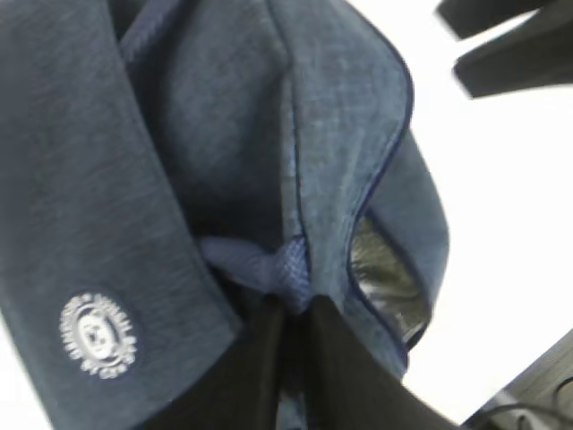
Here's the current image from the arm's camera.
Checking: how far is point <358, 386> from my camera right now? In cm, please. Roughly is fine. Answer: 7 cm
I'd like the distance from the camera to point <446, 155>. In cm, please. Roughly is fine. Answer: 37 cm
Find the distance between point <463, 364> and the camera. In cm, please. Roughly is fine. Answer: 34 cm
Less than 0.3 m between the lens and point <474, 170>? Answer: no
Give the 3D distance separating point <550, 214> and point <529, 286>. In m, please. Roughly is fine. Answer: 0.07 m
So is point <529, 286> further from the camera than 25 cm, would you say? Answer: yes
